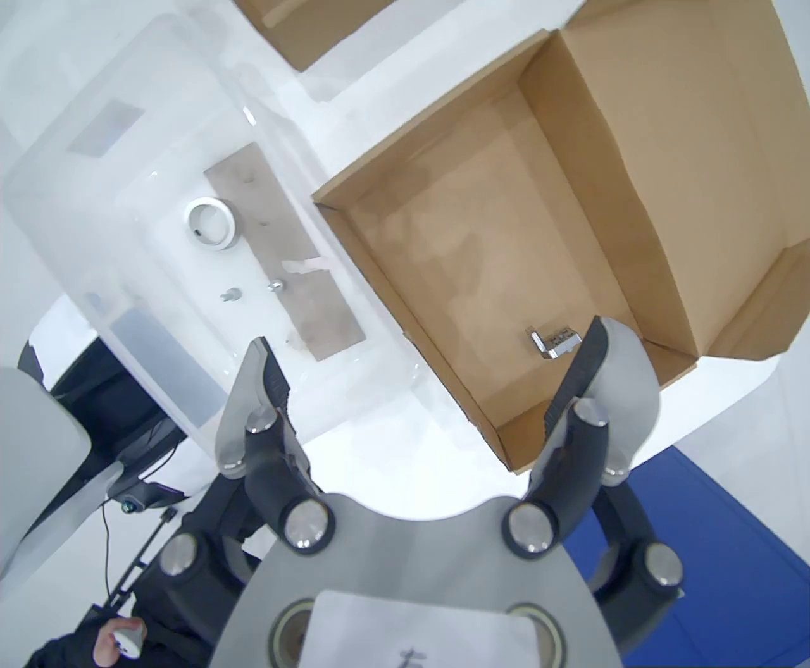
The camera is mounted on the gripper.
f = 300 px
* **the brown card strip at 316,310 tip-to-tip length:** 8.6 inches.
* **gripper opening for the brown card strip at 316,310:** 2.3 inches.
* **the small metal bracket at 552,342 depth from viewpoint:** 12.6 inches.
